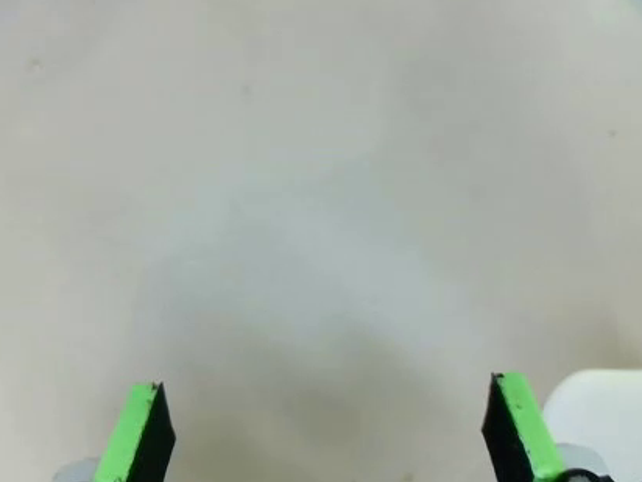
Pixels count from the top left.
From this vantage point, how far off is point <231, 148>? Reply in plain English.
The distance from the camera to point <231, 148> is 0.255 meters.

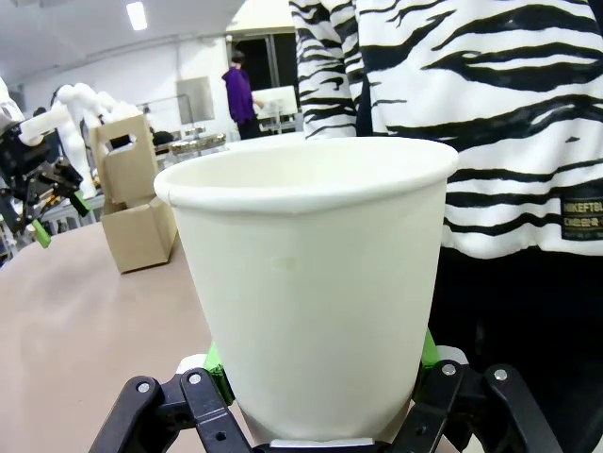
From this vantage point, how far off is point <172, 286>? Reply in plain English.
The distance from the camera to point <172, 286> is 0.424 meters.

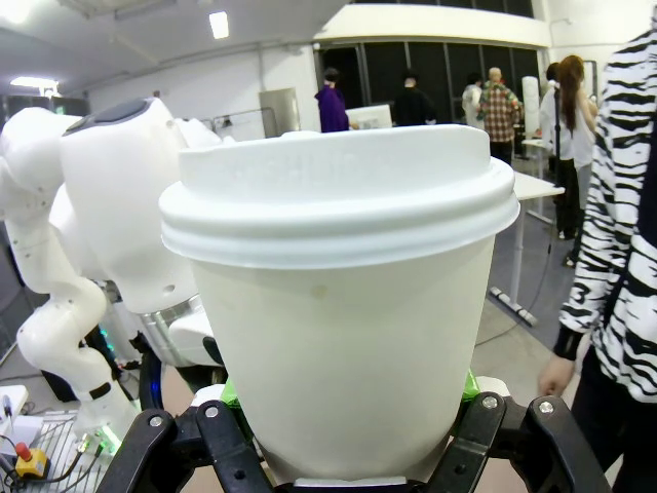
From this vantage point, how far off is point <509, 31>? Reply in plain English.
The distance from the camera to point <509, 31> is 5.599 meters.

